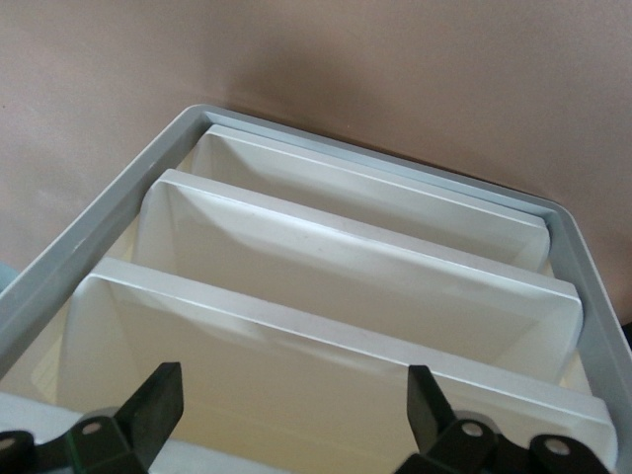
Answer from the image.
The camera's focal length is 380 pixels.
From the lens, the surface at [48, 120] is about 34 cm away.
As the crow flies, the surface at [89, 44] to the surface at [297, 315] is 26 cm.
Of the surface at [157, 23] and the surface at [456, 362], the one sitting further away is the surface at [157, 23].
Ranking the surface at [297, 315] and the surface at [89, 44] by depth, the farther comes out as the surface at [89, 44].
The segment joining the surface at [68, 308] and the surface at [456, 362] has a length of 18 cm.
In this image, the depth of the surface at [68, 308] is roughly 17 cm.
